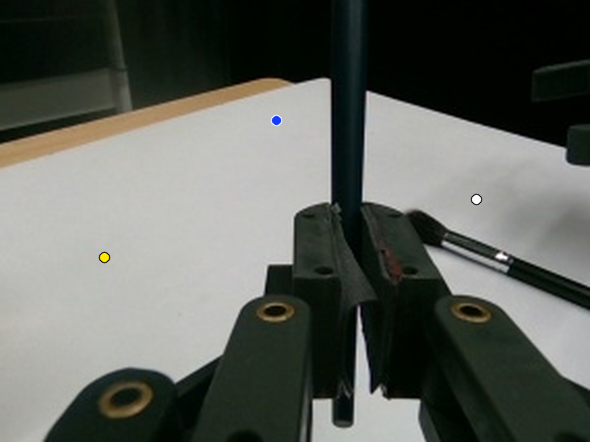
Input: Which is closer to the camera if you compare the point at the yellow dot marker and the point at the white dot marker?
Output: The point at the yellow dot marker.
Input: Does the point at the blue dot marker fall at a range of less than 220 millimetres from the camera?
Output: No.
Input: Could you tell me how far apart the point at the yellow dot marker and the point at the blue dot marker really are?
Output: Roughly 276 millimetres.
